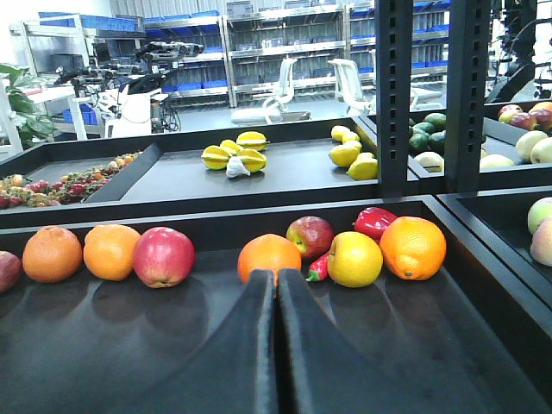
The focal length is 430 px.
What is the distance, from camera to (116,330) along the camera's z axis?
23.64 inches

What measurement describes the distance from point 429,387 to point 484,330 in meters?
0.126

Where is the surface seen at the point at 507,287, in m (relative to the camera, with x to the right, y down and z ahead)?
(0.270, 0.113, 0.503)

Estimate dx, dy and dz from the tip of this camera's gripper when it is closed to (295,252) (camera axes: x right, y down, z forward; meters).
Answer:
(0.029, 0.060, 0.509)

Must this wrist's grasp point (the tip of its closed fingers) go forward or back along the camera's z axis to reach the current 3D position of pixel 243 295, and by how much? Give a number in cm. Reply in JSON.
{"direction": "back", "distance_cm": 2.3}

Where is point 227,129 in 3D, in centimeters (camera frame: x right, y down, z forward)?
(-17.4, -22.0, 152.9)

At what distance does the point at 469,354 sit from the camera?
494 millimetres

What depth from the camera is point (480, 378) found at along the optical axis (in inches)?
18.13

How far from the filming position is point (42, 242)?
71.6 cm

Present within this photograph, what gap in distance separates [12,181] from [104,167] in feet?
0.843

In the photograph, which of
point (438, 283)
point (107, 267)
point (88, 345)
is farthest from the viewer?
point (107, 267)

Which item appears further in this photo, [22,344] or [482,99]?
[482,99]

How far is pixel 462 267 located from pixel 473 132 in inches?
10.66

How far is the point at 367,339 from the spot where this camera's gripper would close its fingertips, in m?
0.458

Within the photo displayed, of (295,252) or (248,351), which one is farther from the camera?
(295,252)

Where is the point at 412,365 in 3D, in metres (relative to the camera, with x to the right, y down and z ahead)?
(0.155, 0.198, 0.488)

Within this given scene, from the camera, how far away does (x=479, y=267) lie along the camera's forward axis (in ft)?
1.860

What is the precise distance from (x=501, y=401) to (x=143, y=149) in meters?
1.396

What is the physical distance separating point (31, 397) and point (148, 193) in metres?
0.709

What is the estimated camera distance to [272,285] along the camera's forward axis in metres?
0.104

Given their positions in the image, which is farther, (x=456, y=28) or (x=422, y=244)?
(x=456, y=28)

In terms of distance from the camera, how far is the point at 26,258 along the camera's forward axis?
713 millimetres

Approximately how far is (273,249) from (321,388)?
0.549 m

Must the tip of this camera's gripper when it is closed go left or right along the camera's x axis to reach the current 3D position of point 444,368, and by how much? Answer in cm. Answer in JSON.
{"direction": "right", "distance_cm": 18.7}

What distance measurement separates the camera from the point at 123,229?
0.721m

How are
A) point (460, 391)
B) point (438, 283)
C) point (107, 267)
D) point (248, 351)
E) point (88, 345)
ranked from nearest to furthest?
point (248, 351), point (460, 391), point (88, 345), point (438, 283), point (107, 267)

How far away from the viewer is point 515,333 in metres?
0.480
